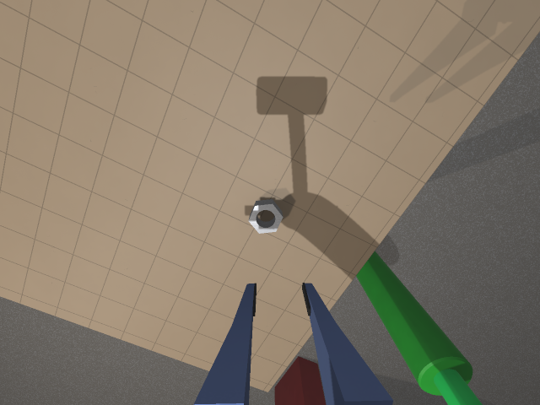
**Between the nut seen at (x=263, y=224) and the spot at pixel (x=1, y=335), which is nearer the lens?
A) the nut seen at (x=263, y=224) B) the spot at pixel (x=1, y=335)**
A)

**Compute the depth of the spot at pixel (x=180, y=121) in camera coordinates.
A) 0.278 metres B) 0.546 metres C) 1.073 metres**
A)

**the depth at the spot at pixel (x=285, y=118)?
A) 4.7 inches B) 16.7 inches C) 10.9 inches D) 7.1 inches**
C)

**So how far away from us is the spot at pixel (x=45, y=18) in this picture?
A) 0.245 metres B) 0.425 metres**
A)

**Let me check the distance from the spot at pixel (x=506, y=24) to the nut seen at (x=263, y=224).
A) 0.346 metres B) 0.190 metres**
A)

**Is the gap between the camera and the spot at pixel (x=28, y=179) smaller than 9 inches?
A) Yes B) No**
B)

